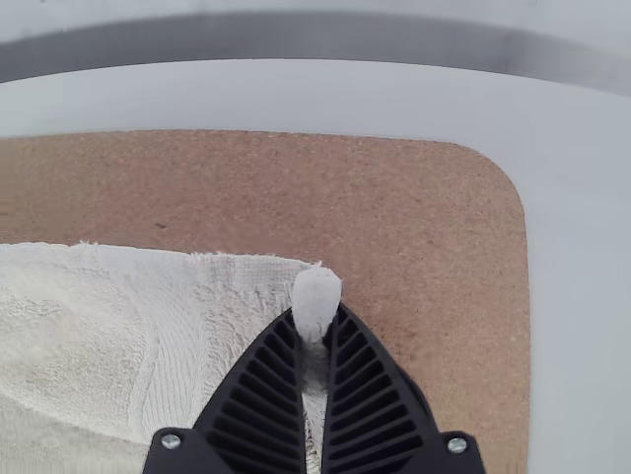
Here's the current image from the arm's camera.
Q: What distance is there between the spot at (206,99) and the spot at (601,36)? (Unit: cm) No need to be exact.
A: around 55 cm
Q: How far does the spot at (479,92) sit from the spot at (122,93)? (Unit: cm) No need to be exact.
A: around 21 cm
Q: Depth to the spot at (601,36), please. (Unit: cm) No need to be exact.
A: around 57 cm
